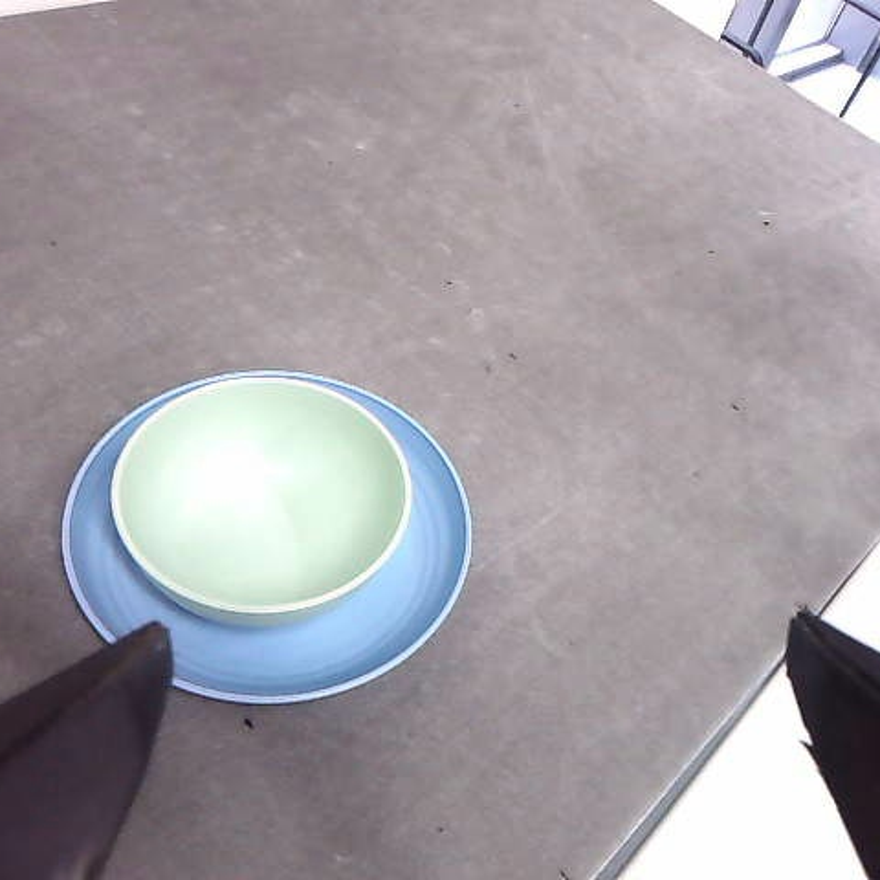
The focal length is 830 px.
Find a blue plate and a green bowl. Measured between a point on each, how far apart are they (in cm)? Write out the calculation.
Blue plate: pixel (319, 655), depth ≈ 40.6 cm
Green bowl: pixel (263, 490), depth ≈ 45.9 cm
Difference in the image plane ≈ 8.8 cm
Depth difference = 45.9 - 40.6 = 5.3 cm
Total distance = √(difference in the image plane² + depth difference²) = √(8.8² + 5.3²) = 10.3 cm
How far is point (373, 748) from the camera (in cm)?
38.8
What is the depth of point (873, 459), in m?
0.595
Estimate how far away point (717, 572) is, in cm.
49.8
